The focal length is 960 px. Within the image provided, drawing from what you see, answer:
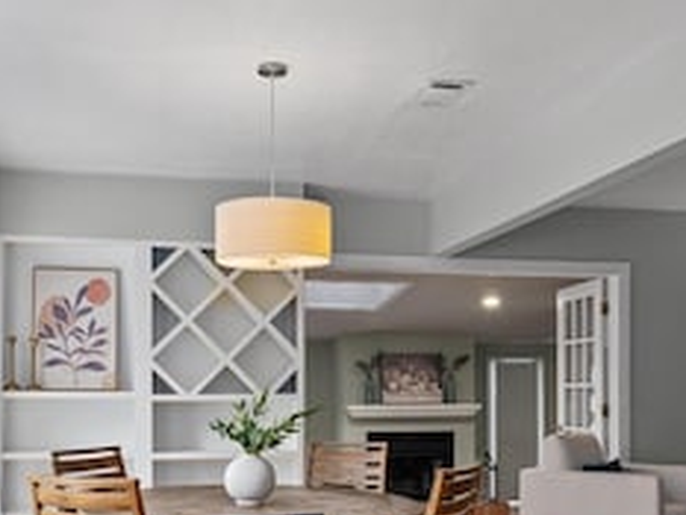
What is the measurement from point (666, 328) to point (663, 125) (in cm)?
358

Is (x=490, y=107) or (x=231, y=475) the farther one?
(x=490, y=107)

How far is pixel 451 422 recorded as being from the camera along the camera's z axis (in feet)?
37.1

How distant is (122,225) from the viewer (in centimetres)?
597

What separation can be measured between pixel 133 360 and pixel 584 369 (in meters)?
3.39

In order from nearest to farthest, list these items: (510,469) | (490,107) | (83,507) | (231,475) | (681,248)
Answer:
1. (83,507)
2. (231,475)
3. (490,107)
4. (681,248)
5. (510,469)

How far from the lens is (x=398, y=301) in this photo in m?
10.1

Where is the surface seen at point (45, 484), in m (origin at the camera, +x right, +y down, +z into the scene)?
(-0.99, 0.76, 3.11)

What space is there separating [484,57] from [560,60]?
31 cm

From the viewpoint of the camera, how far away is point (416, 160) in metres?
5.59

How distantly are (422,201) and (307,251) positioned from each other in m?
2.73

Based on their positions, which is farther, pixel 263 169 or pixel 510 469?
pixel 510 469

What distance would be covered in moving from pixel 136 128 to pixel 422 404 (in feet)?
23.1

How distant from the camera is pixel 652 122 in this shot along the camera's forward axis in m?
3.81

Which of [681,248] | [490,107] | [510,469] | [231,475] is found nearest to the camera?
[231,475]

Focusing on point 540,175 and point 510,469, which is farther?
point 510,469

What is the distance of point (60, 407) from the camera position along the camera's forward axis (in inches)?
228

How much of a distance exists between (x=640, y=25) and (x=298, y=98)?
5.10ft

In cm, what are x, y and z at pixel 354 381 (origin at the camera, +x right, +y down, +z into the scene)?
(14, 150, 1139)

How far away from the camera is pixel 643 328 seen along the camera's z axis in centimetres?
691

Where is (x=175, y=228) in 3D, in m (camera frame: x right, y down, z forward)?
(-1.05, -0.17, 6.03)

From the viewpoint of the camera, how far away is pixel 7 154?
550 centimetres

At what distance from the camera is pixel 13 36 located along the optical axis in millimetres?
3721
